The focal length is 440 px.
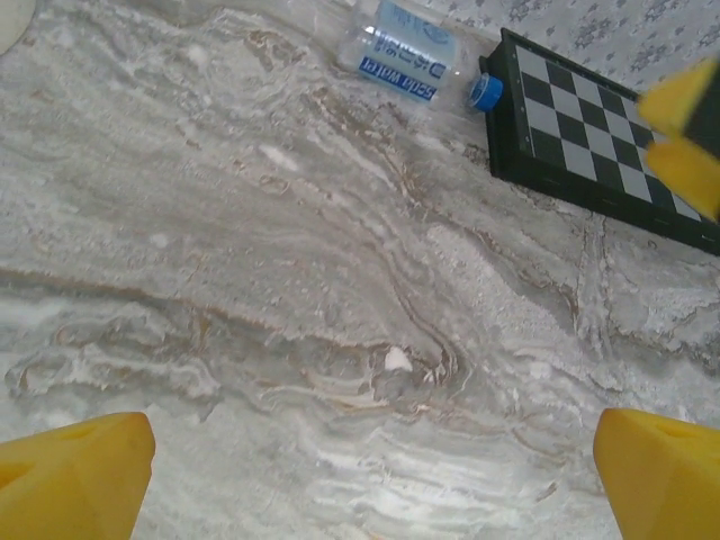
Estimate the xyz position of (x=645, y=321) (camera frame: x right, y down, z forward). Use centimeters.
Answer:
(28.5, 5.2, 44.6)

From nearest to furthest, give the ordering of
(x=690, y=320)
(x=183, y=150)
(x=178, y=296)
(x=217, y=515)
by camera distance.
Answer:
(x=217, y=515) → (x=178, y=296) → (x=183, y=150) → (x=690, y=320)

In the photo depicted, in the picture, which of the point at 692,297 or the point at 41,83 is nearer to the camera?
the point at 41,83

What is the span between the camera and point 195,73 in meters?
0.346

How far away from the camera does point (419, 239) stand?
1.212ft

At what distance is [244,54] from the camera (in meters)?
0.375

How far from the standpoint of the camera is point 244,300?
289 millimetres

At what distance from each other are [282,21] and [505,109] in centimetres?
23.2

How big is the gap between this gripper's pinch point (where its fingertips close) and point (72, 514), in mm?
54

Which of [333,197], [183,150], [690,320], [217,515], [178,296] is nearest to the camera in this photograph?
[217,515]

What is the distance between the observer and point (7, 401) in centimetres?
22.0

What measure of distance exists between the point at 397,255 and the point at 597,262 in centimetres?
23.6

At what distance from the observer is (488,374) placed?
0.343 m

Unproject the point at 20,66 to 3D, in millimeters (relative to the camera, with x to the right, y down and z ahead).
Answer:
(-231, -136, 292)

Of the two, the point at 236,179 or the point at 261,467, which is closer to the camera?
the point at 261,467

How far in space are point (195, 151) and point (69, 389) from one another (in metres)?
0.177

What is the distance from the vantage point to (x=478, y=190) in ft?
1.389

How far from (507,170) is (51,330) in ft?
1.275

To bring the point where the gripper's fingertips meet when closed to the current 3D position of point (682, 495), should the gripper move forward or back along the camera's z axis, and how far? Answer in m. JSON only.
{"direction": "back", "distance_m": 0.024}

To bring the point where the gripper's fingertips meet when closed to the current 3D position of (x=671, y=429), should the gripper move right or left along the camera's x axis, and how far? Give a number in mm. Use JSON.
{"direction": "right", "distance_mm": 54}

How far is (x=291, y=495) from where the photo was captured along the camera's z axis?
0.833 ft

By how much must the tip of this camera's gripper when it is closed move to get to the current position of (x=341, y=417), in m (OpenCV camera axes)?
(-0.017, 0.060, 0.191)

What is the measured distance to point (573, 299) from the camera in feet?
1.363

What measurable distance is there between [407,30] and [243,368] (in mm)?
314

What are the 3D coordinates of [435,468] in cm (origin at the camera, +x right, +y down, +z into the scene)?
(4.7, 13.3, 29.5)

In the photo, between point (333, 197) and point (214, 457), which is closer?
point (214, 457)

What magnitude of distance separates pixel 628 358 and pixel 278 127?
38.0 cm
